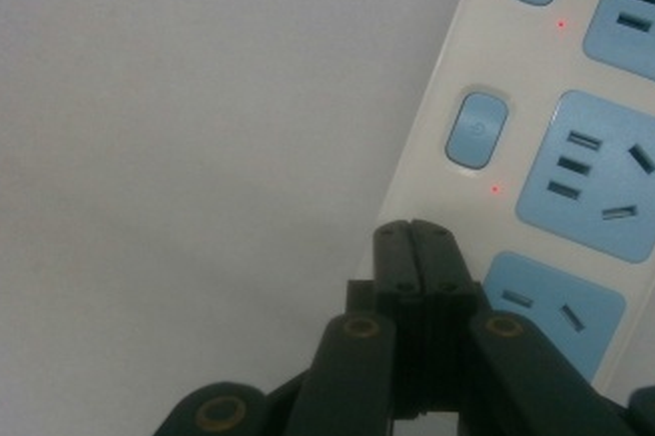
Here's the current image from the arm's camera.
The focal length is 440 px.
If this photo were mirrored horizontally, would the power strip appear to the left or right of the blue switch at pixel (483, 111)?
left
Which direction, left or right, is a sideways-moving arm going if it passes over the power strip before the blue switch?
left
